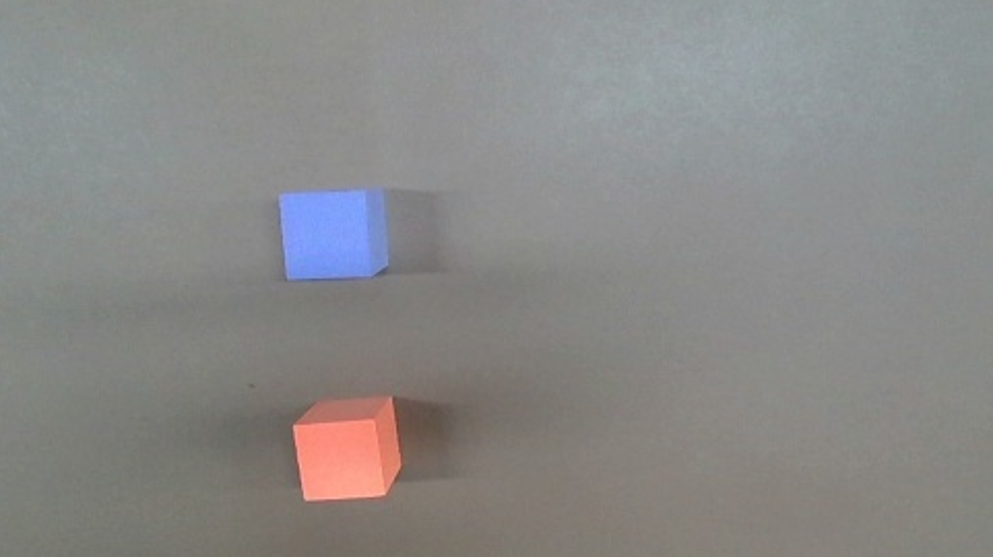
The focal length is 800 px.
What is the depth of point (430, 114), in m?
0.59
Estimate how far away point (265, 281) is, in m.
0.63
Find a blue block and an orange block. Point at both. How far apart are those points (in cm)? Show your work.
Blue block: pixel (333, 230), depth ≈ 55.6 cm
Orange block: pixel (345, 440), depth ≈ 59.0 cm
Difference across the image ≈ 15.2 cm
Depth difference = 59.0 − 55.6 = 3.4 cm
Distance = √(difference across the image² + depth difference²) = √(15.2² + 3.4²) = 15.6 cm
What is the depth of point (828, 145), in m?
0.59
